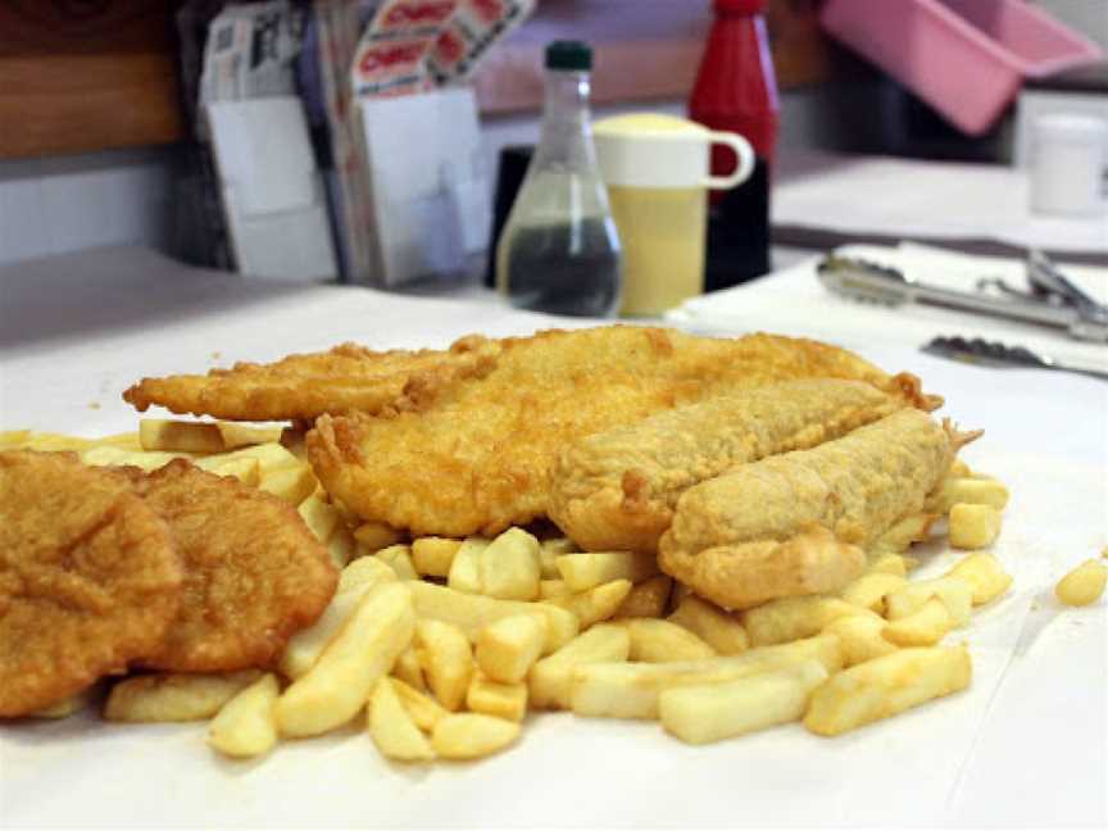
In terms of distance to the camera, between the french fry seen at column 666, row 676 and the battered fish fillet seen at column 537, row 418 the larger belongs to the battered fish fillet.
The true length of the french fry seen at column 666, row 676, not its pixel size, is 10.8 cm.
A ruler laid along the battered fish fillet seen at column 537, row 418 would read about 23.9 cm.
